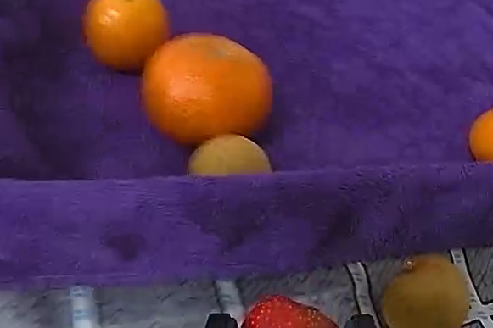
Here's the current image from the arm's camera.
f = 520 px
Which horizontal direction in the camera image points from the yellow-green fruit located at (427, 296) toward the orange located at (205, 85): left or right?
left

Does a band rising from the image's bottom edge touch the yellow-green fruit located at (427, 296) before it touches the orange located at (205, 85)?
yes

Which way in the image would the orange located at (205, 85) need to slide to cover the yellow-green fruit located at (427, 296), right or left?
right

